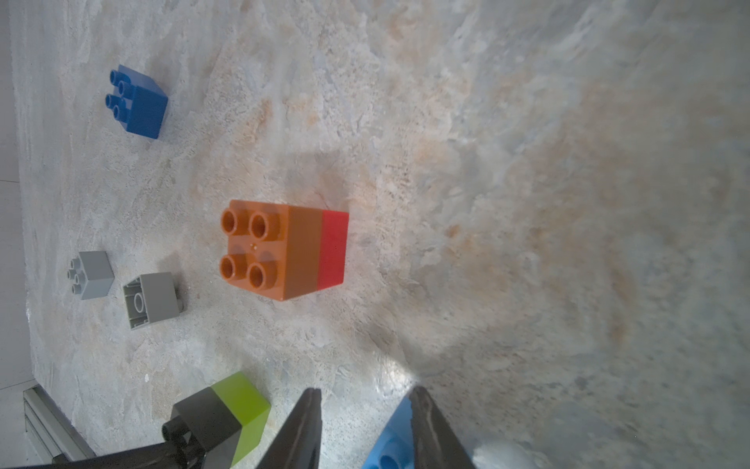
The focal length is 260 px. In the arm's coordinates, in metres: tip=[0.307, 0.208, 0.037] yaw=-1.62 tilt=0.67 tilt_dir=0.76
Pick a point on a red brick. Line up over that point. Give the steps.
Red brick: at (333, 248)
Going straight down, the gripper lands at: (392, 369)
Error right in the picture: about -0.022 m
Error up in the picture: about 0.050 m
Picture right, in the arm's axes = (cos(yaw), sin(yaw)) = (cos(-1.62), sin(-1.62)) = (-0.049, -0.999)
Picture up, in the arm's axes = (-sin(yaw), cos(yaw)) = (0.999, -0.049)
Move = error right * picture right + error up * picture up = -0.022 * (-0.049, -0.999) + 0.050 * (0.999, -0.049) = (0.051, 0.020) m
Goal = tip + move = (0.307, 0.208) + (0.051, 0.020) = (0.358, 0.228) m
Distance to move = sqrt(0.051^2 + 0.020^2) = 0.055 m
Lined up before the move (within 0.02 m)? 0.055 >= 0.02, so no
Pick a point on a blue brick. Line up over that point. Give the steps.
Blue brick: at (140, 101)
Going straight down, the gripper lands at: (392, 369)
Error right in the picture: about -0.185 m
Error up in the picture: about 0.145 m
Picture right, in the arm's axes = (cos(yaw), sin(yaw)) = (cos(-1.62), sin(-1.62)) = (-0.049, -0.999)
Picture up, in the arm's axes = (-sin(yaw), cos(yaw)) = (0.999, -0.049)
Move = error right * picture right + error up * picture up = -0.185 * (-0.049, -0.999) + 0.145 * (0.999, -0.049) = (0.154, 0.178) m
Goal = tip + move = (0.307, 0.208) + (0.154, 0.178) = (0.461, 0.386) m
Distance to move = sqrt(0.154^2 + 0.178^2) = 0.235 m
Lined up before the move (within 0.02 m)? 0.235 >= 0.02, so no
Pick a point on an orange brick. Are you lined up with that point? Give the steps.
Orange brick: at (259, 248)
Going straight down, the gripper lands at: (392, 369)
Error right in the picture: about -0.036 m
Error up in the picture: about 0.050 m
Picture right, in the arm's axes = (cos(yaw), sin(yaw)) = (cos(-1.62), sin(-1.62)) = (-0.049, -0.999)
Picture up, in the arm's axes = (-sin(yaw), cos(yaw)) = (0.999, -0.049)
Move = error right * picture right + error up * picture up = -0.036 * (-0.049, -0.999) + 0.050 * (0.999, -0.049) = (0.052, 0.034) m
Goal = tip + move = (0.307, 0.208) + (0.052, 0.034) = (0.359, 0.242) m
Distance to move = sqrt(0.052^2 + 0.034^2) = 0.062 m
Lined up (within 0.02 m)? 0.062 >= 0.02, so no
